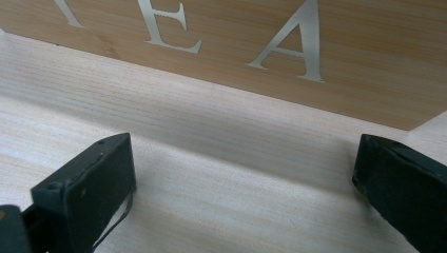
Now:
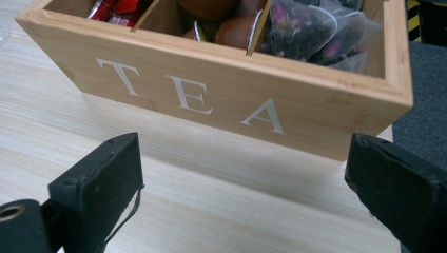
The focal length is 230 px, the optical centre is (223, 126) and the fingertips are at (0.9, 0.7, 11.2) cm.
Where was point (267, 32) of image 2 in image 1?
out of view
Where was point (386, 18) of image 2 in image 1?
out of view
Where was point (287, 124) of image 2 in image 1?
[331, 61]
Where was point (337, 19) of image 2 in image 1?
out of view
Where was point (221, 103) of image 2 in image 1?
[217, 24]
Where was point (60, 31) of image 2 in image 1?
out of view
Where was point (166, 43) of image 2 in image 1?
out of view
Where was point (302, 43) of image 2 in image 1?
out of view
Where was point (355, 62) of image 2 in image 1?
out of view
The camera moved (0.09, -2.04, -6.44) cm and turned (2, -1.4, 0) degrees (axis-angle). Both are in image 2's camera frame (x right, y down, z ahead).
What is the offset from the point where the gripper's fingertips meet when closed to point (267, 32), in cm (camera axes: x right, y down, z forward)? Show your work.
Same point in image 1: out of view, so can't triangulate
Depth ≈ 15.2 cm
Right of the camera = (x − centre x) × depth / focal length = (267 − 223) × 15.2 / 230 = 2.9 cm
Down from the camera = (y − centre y) × depth / focal length = (32 − 126) × 15.2 / 230 = -6.2 cm
From the fingertips = (right, down, depth) − fingertips = (2.9, -6.2, 15.2) − (0.9, 0.7, 11.2) = (2.0, -6.9, 4.0) cm
Between the fingers? no
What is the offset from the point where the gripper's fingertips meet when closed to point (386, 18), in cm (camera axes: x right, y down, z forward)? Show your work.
Same point in image 1: out of view, so can't triangulate
Depth ≈ 13.3 cm
Right of the camera ≈ 9.6 cm
Down from the camera ≈ -6.3 cm
From the fingertips = (right, down, depth) − fingertips = (9.6, -6.3, 13.3) − (0.9, 0.7, 11.2) = (8.7, -7.0, 2.1) cm
Between the fingers? no
